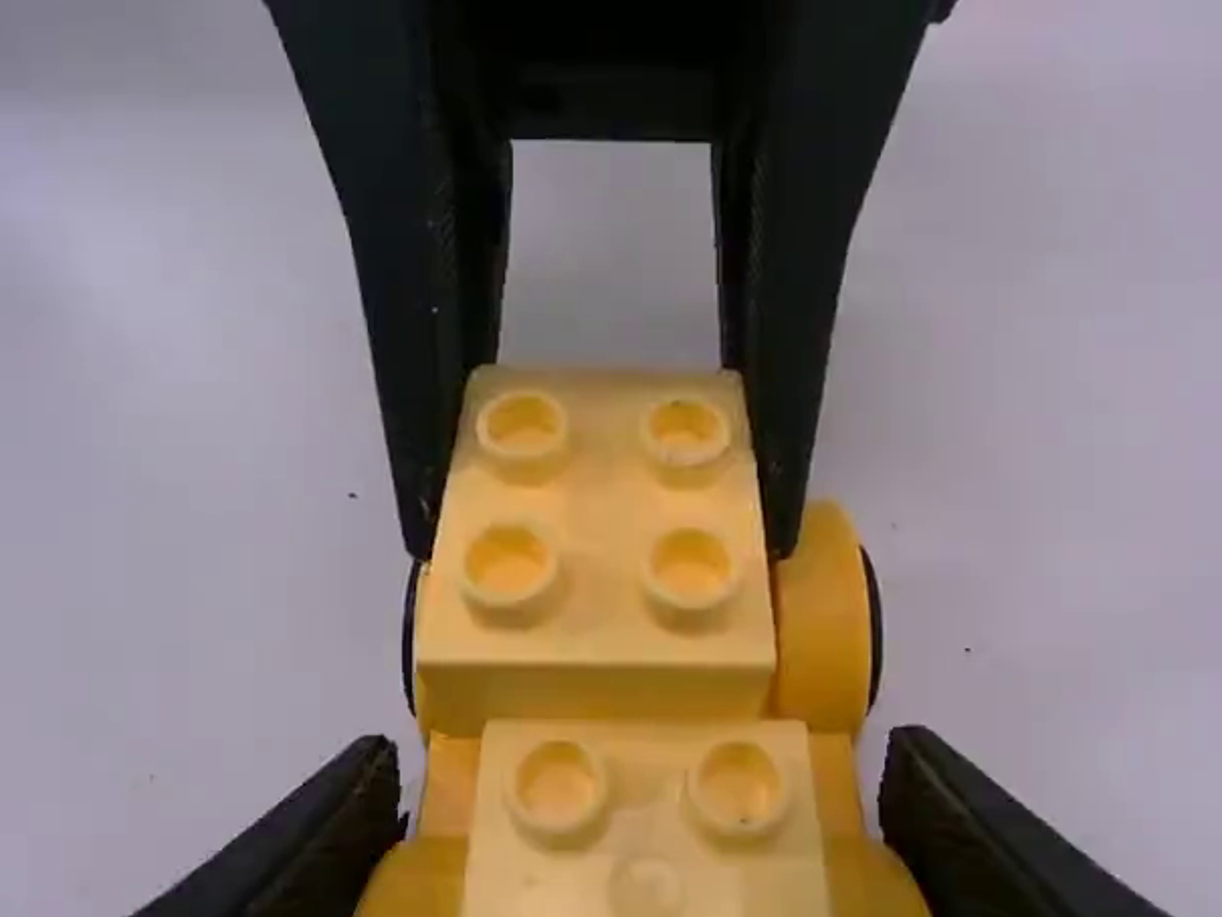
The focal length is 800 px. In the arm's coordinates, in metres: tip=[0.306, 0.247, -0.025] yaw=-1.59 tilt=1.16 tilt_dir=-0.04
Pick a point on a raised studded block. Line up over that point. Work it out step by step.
Raised studded block: pixel (590, 600)
Going straight down, the gripper lands at: (650, 778)
Error right in the picture ≈ -0.006 m
Error up in the picture ≈ 0.005 m
Picture right, in the arm's axes = (cos(yaw), sin(yaw)) = (cos(-1.59), sin(-1.59)) = (-0.019, -1.000)
Picture up, in the arm's axes = (-sin(yaw), cos(yaw)) = (1.000, -0.019)
Move = error right * picture right + error up * picture up = -0.006 * (-0.019, -1.000) + 0.005 * (1.000, -0.019) = (0.005, 0.006) m
New position = tip + move = (0.306, 0.247) + (0.005, 0.006) = (0.311, 0.253) m
Distance to move = sqrt(0.005^2 + 0.006^2) = 0.008 m
Lined up before moving (within 0.02 m)? 0.008 < 0.02, so yes
